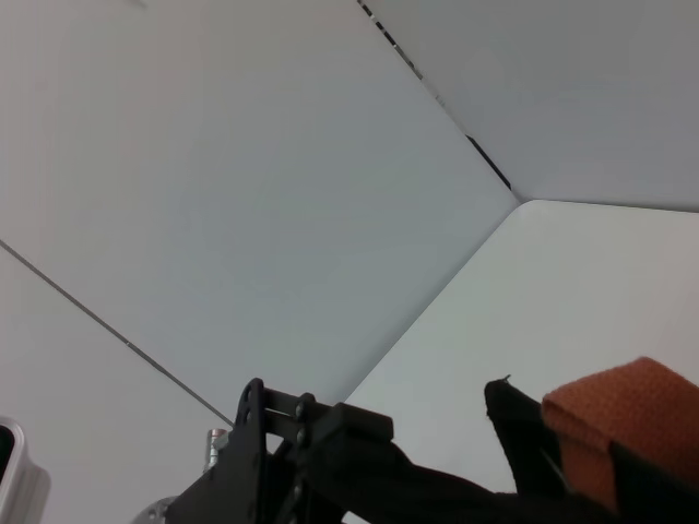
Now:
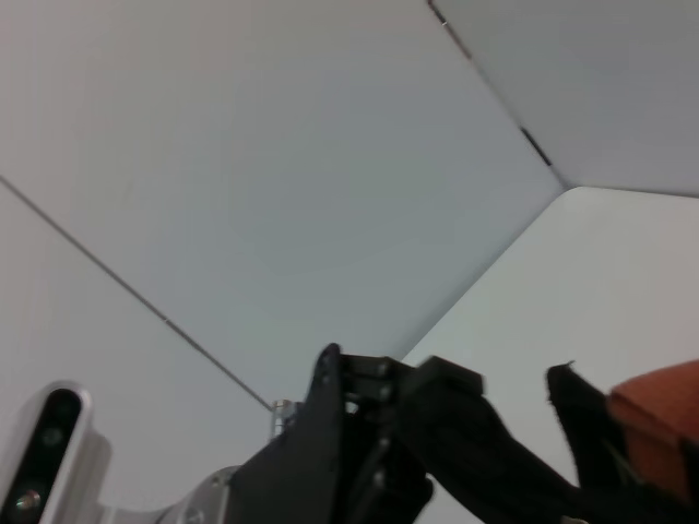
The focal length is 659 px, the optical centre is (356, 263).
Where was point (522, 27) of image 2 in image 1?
[469, 47]
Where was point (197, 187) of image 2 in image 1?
[151, 211]
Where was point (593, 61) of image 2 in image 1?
[537, 79]
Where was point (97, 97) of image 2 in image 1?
[47, 124]
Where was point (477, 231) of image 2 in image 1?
[436, 247]
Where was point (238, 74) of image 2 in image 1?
[190, 98]
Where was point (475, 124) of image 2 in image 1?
[429, 142]
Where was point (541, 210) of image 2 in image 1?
[497, 224]
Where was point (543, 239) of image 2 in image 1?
[500, 253]
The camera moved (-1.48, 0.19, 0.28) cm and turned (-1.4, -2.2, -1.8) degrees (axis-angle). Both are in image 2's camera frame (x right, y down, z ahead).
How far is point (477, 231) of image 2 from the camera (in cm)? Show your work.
In image 1: (436, 247)
Lens distortion: small
Corrected for the turn = (436, 247) rotated by (1.4, 2.2, 1.8) degrees = (463, 234)
Shift in x = 463 - 477 = -14 px
Pixels from centre = 463 - 356 = 107 px
Depth = (focal length * move right - pixels from centre * move ahead) / shift = (659 * (-1.48) - 107 * 0.28) / (-14) = (-975.32 - 29.96) / (-14) = -1005.28 / (-14) = 71.8 cm
